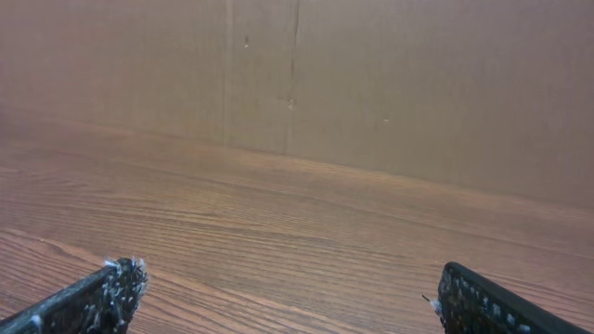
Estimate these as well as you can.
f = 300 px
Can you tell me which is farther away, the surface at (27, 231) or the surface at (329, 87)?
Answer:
The surface at (329, 87)
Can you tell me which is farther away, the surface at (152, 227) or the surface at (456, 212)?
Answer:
The surface at (456, 212)
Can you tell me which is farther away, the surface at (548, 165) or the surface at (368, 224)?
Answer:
The surface at (548, 165)
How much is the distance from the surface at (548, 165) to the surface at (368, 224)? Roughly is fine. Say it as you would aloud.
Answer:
Thirty-seven centimetres
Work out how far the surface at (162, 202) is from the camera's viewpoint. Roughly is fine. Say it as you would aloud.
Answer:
Forty-six centimetres
